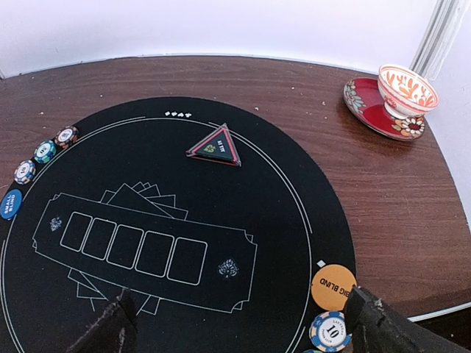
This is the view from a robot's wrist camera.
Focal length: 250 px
Q: lateral/vertical alignment correction for the blue-and-white chip seen at (327, 331)
(Unit: centimetres)
A: 7.8 cm right, 11.6 cm down
Q: Would the gripper have to move left or right to meet the orange disc seen at (333, 283)?
A: right
Q: How far to go forward till I'm level with the orange disc seen at (333, 283)? (Unit: centimetres)
A: 9.5 cm
